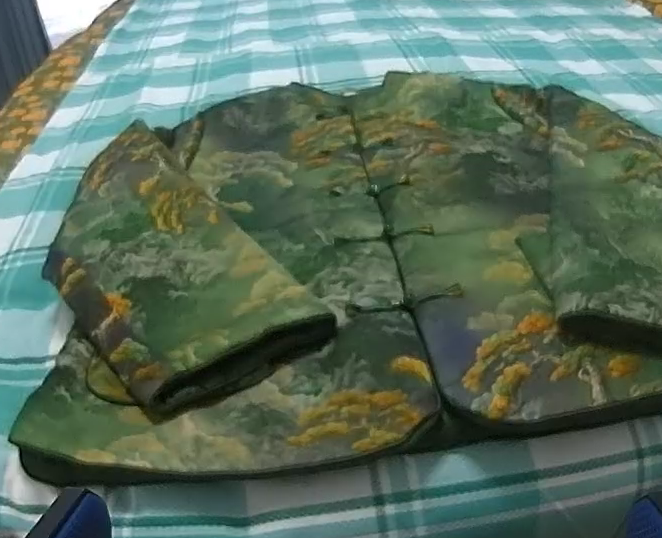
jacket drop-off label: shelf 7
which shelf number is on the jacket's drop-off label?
The label says shelf 7.
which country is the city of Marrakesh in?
Morocco
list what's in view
A green patterned jacket, a teal and white plaid cloth, some orange and brown patterned fabric and two blue gripper tips.
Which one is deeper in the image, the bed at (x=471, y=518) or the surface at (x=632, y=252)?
the surface at (x=632, y=252)
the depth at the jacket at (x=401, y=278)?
47.5 centimeters
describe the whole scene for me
A green patterned jacket with dark trim and knotted front fastenings is laid out flat, with its sleeves folded toward the front. It lies on a teal and white plaid cloth, with some orange and brown patterned fabric showing at the upper left. Two dark blue gripper tips poke in at the bottom corners.
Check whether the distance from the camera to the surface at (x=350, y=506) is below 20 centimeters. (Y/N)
N
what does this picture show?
It shows a green jacket with a yellow and orange tree pattern spread out on a plaid cloth, seen from a gripper camera.
